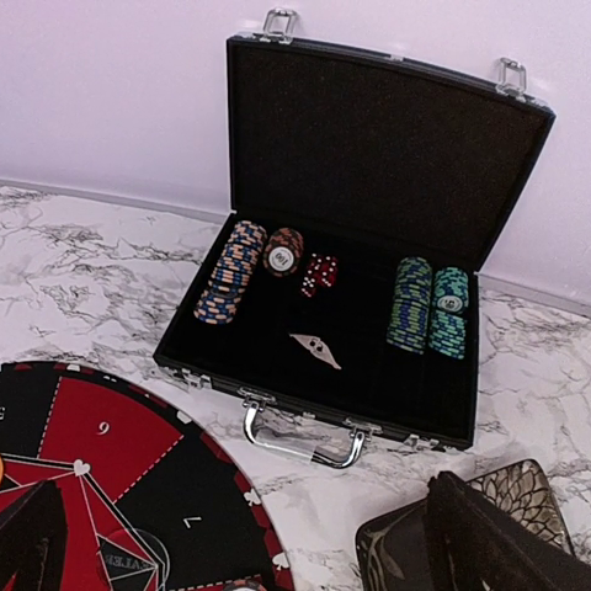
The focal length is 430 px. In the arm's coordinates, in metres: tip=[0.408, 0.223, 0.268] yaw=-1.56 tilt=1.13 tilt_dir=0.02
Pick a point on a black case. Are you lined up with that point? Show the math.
Black case: pixel (390, 156)
Where the gripper would land if lowered vertically: (251, 560)
Gap right in the image ~ 0.142 m
Gap up in the image ~ 0.318 m
Image right, in the arm's axes = (cos(yaw), sin(yaw)) = (cos(-1.56), sin(-1.56)) = (0.011, -1.000)
Image up, in the arm's axes = (-sin(yaw), cos(yaw)) = (1.000, 0.011)
Move = gap right * image right + gap up * image up = 0.142 * (0.011, -1.000) + 0.318 * (1.000, 0.011) = (0.320, -0.139) m
Goal = tip + move = (0.408, 0.223) + (0.320, -0.139) = (0.728, 0.084) m
Length of the move = sqrt(0.320**2 + (-0.139)**2) = 0.349 m
Lined up (within 0.02 m)? 0.349 >= 0.02, so no
